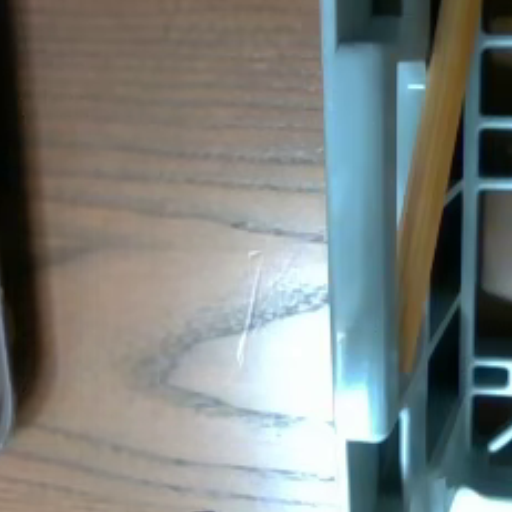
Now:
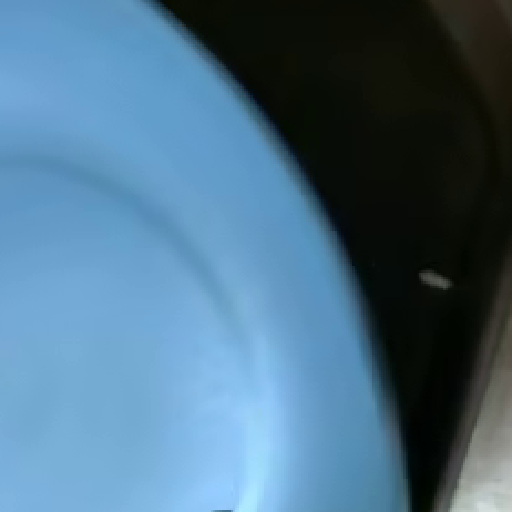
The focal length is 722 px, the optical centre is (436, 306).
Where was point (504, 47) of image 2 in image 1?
out of view
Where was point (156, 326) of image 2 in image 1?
out of view
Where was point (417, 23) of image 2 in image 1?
out of view
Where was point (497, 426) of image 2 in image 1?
out of view
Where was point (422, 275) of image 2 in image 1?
out of view
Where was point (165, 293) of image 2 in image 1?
out of view
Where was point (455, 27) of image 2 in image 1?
out of view
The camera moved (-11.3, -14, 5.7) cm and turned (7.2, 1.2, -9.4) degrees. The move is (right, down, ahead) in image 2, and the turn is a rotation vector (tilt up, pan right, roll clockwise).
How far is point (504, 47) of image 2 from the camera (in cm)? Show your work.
Same point in image 1: out of view, so can't triangulate
Depth by eye ≈ 13.9 cm
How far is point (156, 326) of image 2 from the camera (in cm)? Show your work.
Same point in image 1: out of view, so can't triangulate
Depth by eye ≈ 16.0 cm
